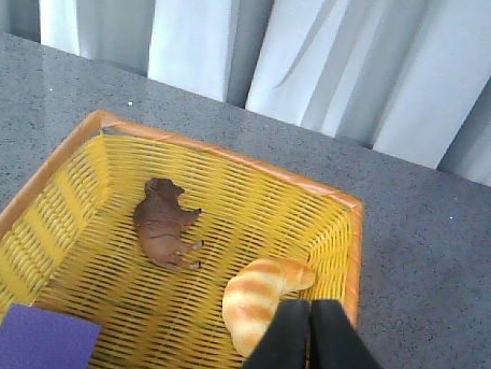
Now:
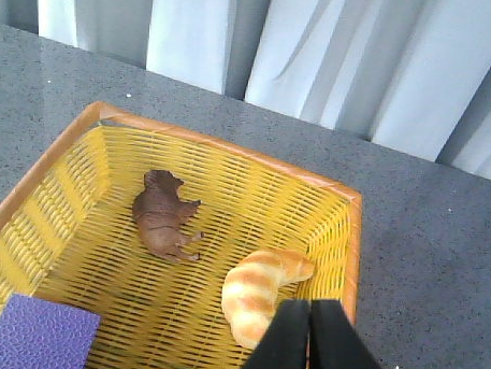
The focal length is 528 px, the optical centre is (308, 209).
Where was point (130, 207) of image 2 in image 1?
[131, 215]
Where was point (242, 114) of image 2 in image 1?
[243, 122]
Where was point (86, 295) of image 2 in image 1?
[86, 304]
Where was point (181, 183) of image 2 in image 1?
[181, 191]
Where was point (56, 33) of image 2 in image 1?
[58, 42]
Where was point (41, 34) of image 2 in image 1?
[43, 43]
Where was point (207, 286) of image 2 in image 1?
[208, 295]
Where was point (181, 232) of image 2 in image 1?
[181, 241]
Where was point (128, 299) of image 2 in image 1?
[128, 308]
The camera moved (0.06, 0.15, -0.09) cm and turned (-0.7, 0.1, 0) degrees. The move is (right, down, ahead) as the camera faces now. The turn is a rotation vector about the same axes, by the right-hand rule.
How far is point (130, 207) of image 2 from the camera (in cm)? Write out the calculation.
Same point in image 1: (131, 215)
Lens distortion: small
Without the rotation = (131, 215) rotated by (0.7, -0.1, 0) degrees = (130, 209)
Parallax in y = 209 - 207 = 2 px, too small to triangulate
Depth by eye: about 51.8 cm
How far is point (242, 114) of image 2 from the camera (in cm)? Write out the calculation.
Same point in image 1: (243, 122)
Lens distortion: small
Without the rotation = (243, 122) rotated by (0.7, -0.1, 0) degrees = (242, 115)
Parallax in y = 115 - 114 = 1 px, too small to triangulate
Depth by eye: about 69.0 cm
